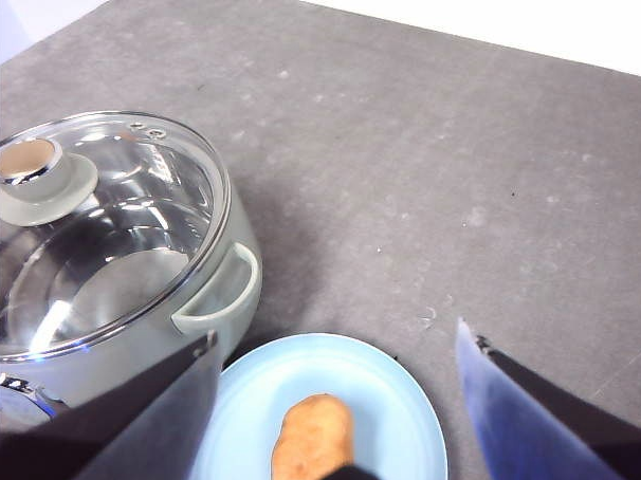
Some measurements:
Seen from the camera, to align the gripper with the lid, should I move the gripper left or right? left
Which side edge of the image is the lid close to, left or right? left
